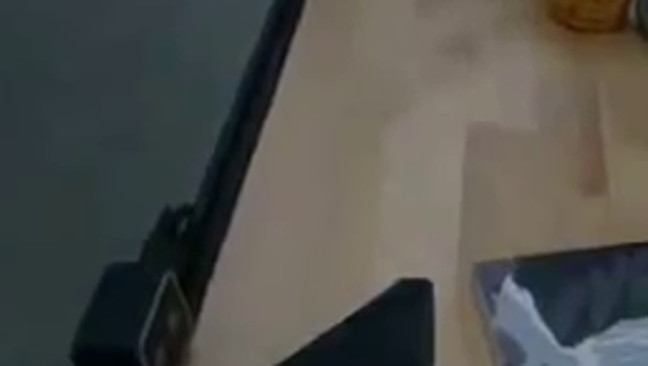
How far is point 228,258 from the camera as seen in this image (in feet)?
1.442

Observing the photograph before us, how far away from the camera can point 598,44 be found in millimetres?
569

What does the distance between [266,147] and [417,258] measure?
0.122m

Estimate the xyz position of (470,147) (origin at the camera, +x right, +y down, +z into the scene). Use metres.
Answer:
(0.090, -0.021, 0.493)

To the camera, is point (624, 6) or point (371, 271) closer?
point (371, 271)

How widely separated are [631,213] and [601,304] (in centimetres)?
7.6

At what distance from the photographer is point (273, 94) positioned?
53.7cm

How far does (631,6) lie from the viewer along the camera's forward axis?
577 mm

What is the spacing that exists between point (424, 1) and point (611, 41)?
142 mm

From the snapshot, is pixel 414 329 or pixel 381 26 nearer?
pixel 414 329

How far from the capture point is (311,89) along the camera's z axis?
53.8 centimetres

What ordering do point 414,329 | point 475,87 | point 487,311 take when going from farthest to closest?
point 475,87, point 487,311, point 414,329

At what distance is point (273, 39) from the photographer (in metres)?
0.580

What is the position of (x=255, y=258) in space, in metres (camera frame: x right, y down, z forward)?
(-0.032, 0.039, 0.438)

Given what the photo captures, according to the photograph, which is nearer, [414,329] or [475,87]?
[414,329]

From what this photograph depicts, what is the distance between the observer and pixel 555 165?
0.479m

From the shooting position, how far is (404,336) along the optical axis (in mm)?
87

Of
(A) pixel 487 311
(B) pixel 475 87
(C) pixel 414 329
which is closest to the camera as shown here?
(C) pixel 414 329

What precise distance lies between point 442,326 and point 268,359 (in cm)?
8.2

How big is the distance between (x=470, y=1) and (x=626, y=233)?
24.5cm

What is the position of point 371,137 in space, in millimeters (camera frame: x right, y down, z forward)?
(31, -28, 504)

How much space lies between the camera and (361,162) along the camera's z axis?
19.20 inches
